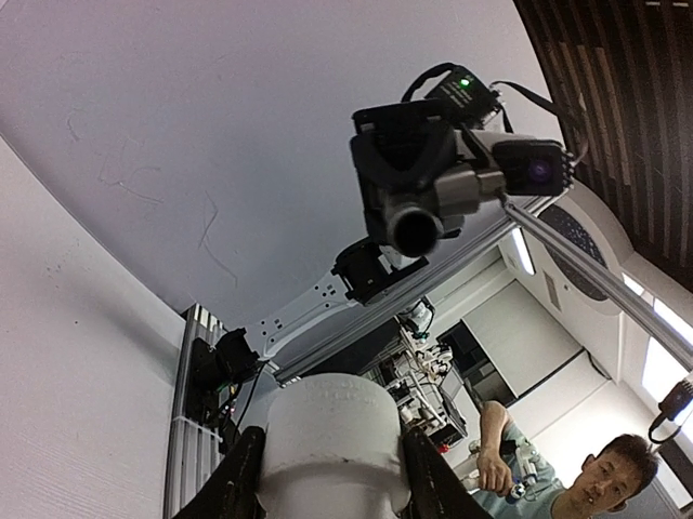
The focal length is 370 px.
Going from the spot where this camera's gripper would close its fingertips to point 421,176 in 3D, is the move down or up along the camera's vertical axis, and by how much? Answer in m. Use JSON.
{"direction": "up", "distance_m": 0.089}

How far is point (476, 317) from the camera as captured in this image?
17.834 feet

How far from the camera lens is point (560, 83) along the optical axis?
2.019 meters

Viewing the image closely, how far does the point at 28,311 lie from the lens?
388 mm

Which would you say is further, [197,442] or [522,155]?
[197,442]

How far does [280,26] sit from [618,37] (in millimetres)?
1828

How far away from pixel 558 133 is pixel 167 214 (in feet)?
2.920

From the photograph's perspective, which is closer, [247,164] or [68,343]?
[68,343]

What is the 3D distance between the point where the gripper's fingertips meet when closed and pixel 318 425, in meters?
0.022

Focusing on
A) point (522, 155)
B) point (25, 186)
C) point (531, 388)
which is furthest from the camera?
point (531, 388)

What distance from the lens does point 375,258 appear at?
61.1cm

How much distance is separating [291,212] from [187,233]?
0.213 m

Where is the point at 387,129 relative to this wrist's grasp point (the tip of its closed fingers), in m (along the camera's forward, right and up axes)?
(0.135, 0.032, 0.132)

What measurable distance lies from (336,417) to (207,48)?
0.640m

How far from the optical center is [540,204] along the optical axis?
2.641 ft

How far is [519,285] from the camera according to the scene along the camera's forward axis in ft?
17.583

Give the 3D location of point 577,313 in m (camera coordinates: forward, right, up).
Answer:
(3.935, 3.028, -0.751)

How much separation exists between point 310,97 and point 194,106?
20.7 centimetres

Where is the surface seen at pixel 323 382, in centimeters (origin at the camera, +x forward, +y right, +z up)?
(9.1, -0.4, -3.3)

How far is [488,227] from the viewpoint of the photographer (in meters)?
0.837

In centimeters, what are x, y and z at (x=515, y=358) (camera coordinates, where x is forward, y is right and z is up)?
(482.7, 261.5, -153.8)

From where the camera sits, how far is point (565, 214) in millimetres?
2648

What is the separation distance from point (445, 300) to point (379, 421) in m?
5.979

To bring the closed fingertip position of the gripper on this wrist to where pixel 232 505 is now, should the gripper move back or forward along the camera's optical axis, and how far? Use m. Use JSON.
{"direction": "back", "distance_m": 0.031}

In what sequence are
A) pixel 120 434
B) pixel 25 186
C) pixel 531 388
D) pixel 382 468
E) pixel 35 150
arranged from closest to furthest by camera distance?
pixel 382 468
pixel 120 434
pixel 25 186
pixel 35 150
pixel 531 388

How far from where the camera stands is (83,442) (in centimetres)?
35.3

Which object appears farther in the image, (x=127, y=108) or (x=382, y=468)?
(x=127, y=108)
